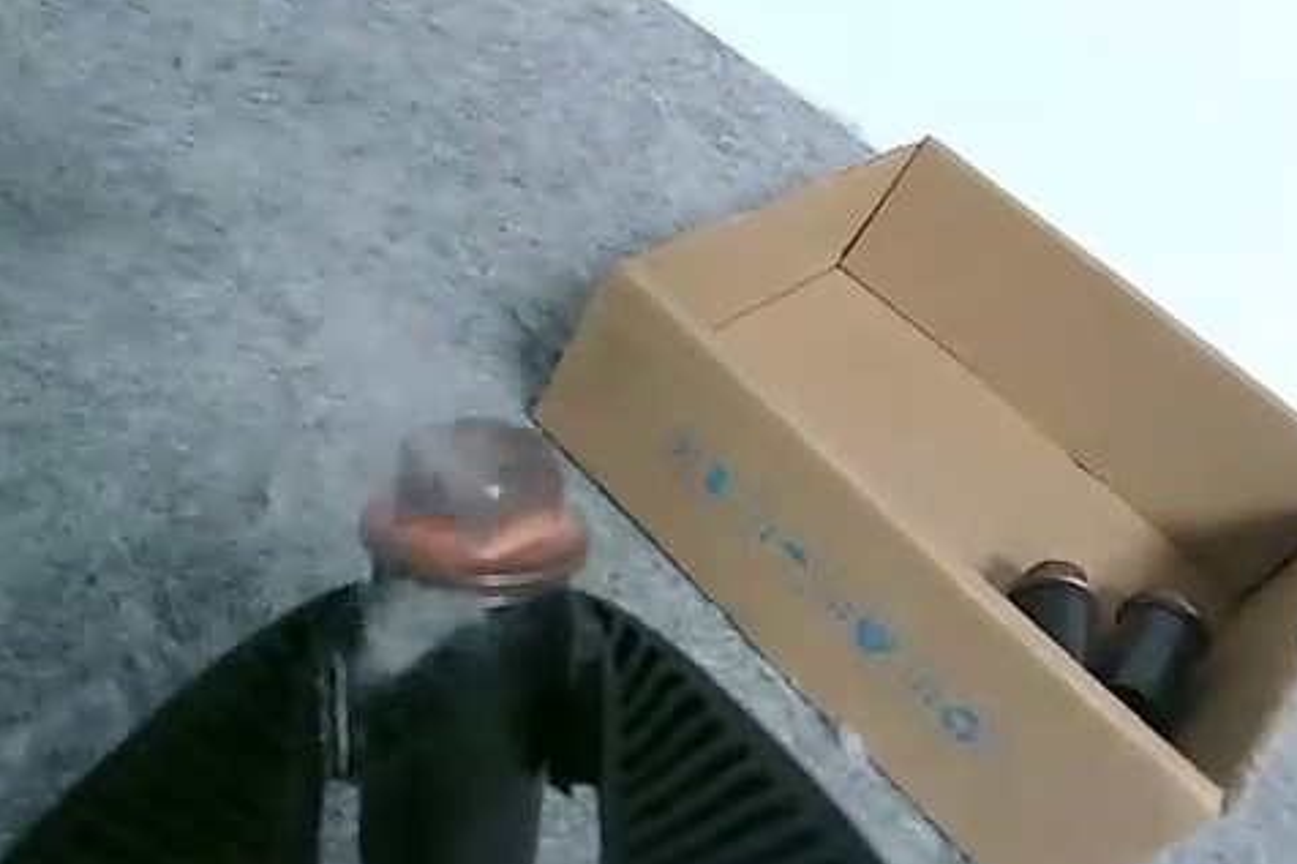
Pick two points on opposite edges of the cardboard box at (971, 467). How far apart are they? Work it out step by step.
Physical size ≈ 15.2 cm
Edge pixels: (725, 221), (1257, 753)
Apparent size = √((1257 − 725)² + (753 − 221)²) = 752 px
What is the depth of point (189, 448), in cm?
24.8
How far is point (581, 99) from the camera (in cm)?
41.1
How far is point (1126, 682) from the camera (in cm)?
27.2
